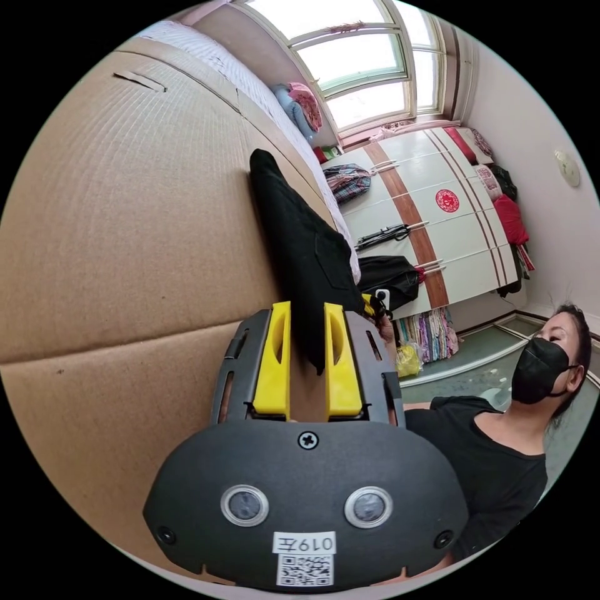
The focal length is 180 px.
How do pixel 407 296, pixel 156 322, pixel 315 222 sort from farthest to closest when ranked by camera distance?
pixel 407 296 → pixel 315 222 → pixel 156 322

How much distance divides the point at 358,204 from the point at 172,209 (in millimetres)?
3098

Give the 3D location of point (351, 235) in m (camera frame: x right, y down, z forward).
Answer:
(0.793, -1.134, 2.699)

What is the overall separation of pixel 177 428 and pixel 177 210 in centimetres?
20.6

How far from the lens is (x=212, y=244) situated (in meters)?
0.18

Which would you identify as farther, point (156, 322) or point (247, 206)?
point (247, 206)

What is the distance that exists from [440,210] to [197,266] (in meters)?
3.23

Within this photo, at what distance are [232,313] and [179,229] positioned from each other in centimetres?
10.8

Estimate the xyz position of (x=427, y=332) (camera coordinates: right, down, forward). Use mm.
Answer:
(1971, 448, 2372)

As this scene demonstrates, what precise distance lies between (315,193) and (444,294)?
7.989ft

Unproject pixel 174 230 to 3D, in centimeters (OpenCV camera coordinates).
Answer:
(-13.2, -7.6, 14.2)

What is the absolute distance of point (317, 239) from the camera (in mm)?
405

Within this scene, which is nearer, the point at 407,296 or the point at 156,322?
the point at 156,322

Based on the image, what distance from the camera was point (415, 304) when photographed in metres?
2.33

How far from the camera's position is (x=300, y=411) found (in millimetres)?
248

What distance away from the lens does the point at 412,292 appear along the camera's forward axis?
2.22 m

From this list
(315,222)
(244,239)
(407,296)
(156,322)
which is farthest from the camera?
(407,296)

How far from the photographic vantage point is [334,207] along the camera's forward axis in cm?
158.5

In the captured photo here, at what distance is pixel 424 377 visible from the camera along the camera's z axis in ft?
6.85

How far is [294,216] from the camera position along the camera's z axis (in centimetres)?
31.0

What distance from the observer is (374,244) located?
2.54m

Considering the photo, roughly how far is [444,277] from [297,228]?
9.091 ft
